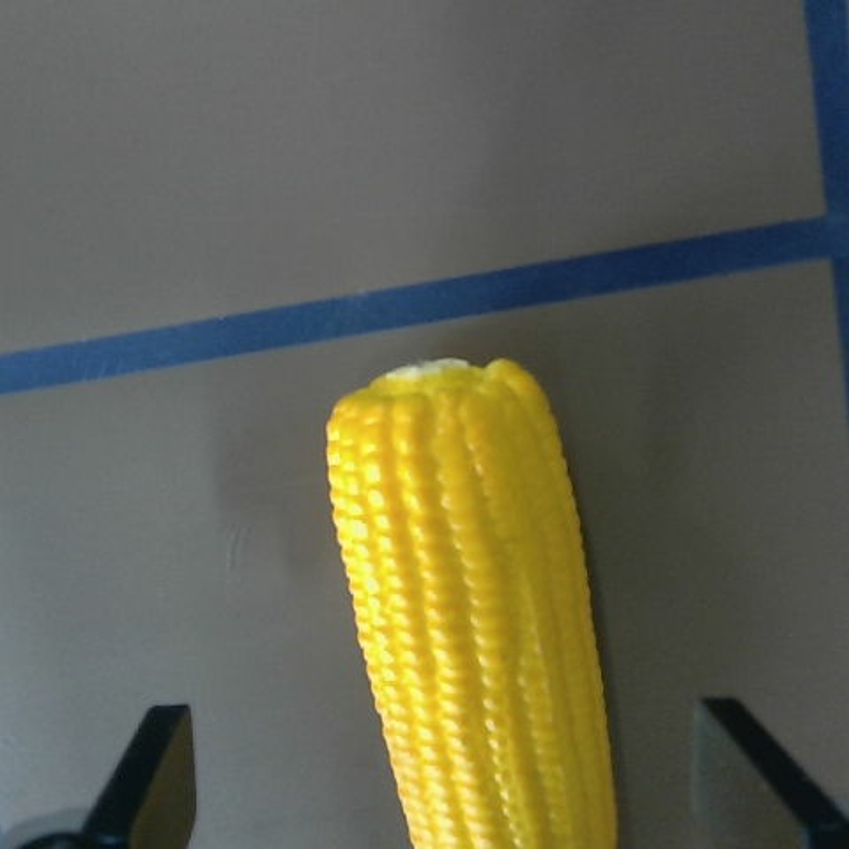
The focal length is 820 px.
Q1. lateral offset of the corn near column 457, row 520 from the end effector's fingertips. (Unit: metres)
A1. Best guess: 0.005 m right.

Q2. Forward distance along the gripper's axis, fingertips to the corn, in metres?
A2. 0.009 m along the approach axis.

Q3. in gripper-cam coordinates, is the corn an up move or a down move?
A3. It has to go up to point at the corn.

